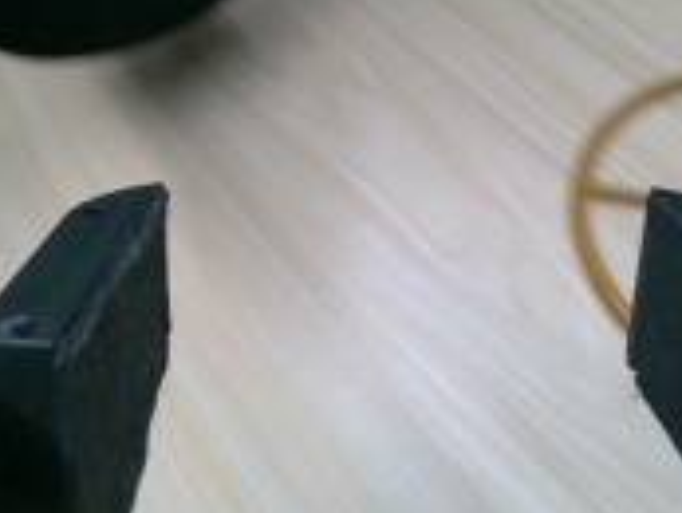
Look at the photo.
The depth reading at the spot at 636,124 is 31.0 centimeters.
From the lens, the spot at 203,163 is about 30.8 centimeters away.
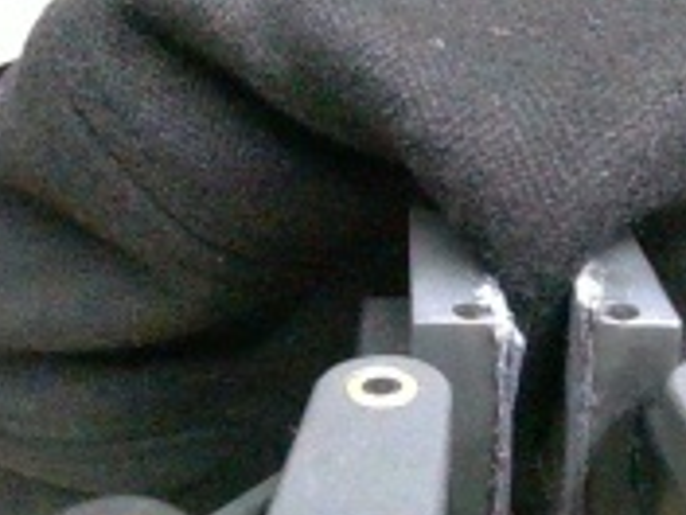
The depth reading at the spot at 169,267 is 10.2 centimeters.
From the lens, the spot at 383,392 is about 7.4 centimeters away.
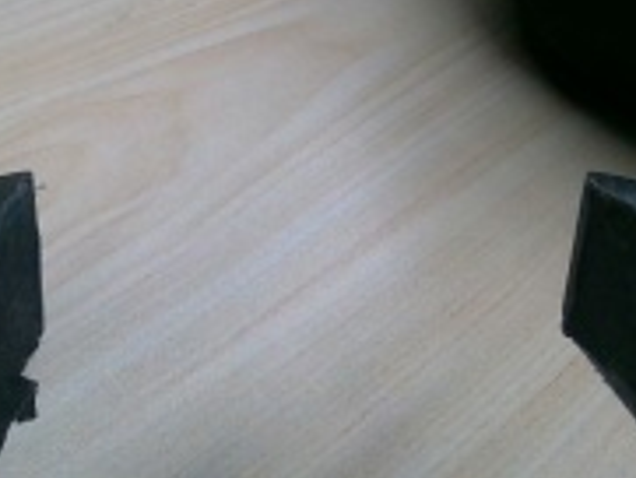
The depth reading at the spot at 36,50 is 19.3 centimeters.
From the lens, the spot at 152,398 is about 14.6 centimeters away.
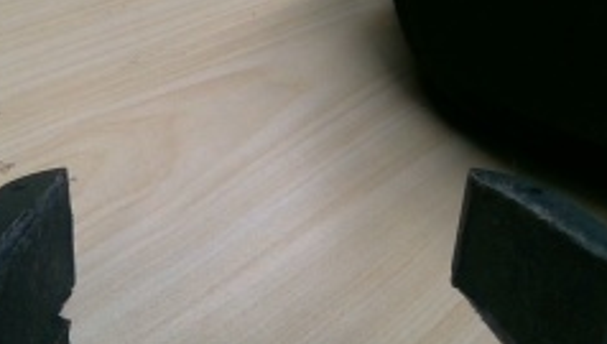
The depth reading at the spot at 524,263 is 8.7 centimeters.
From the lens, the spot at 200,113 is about 20.0 centimeters away.
